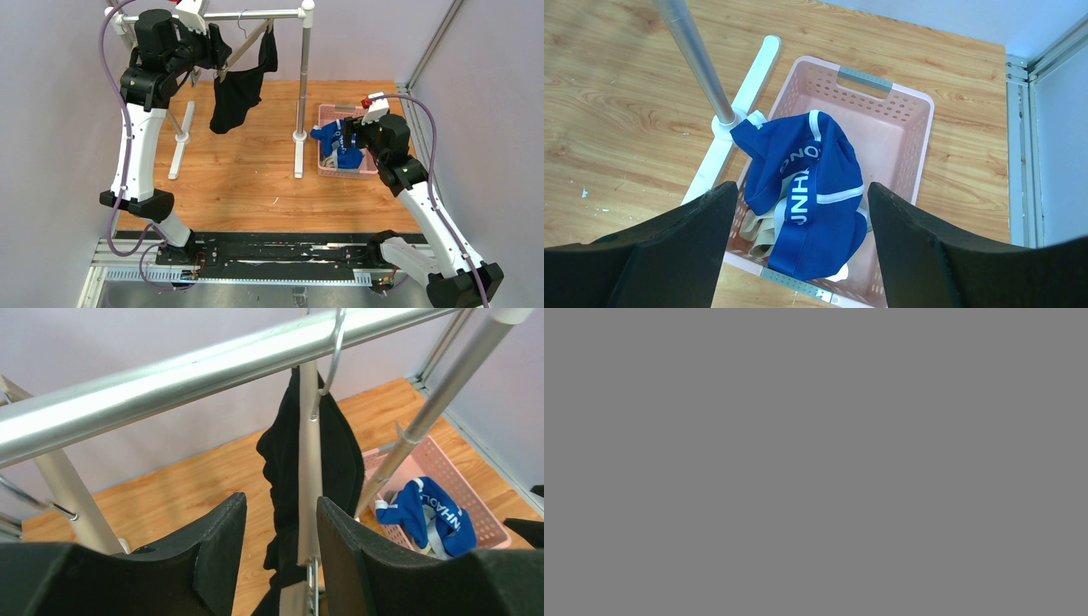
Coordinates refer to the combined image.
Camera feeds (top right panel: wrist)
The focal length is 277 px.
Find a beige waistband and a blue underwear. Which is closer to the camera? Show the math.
Beige waistband: pixel (759, 226), depth ≈ 35.7 cm
Blue underwear: pixel (813, 186), depth ≈ 27.1 cm
Depths: 27.1 < 35.7
Closer to the camera: blue underwear
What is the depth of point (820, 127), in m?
0.307
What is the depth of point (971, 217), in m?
0.413
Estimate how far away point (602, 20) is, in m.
0.506
